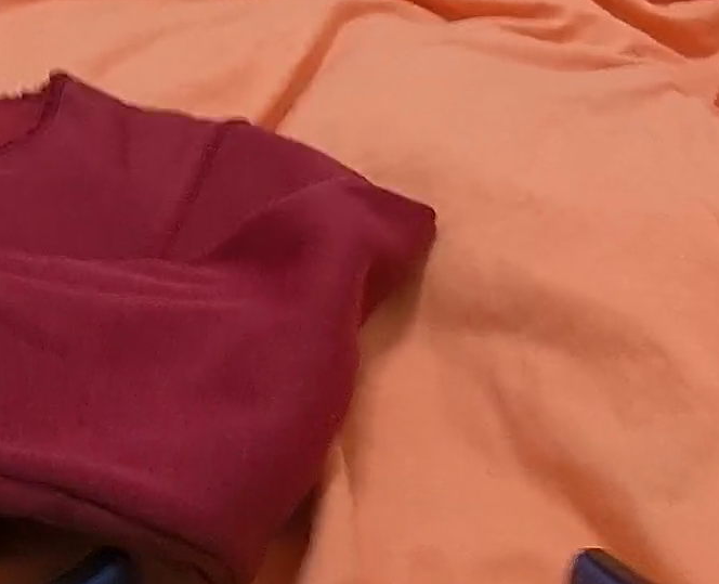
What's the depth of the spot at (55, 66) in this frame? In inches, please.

16.1 in

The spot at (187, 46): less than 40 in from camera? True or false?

true

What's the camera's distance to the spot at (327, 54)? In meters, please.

0.431 m

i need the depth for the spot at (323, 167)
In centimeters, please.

28.4 cm

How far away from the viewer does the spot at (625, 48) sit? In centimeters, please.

54.1 cm

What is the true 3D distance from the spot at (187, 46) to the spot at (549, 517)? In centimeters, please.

34.8 cm

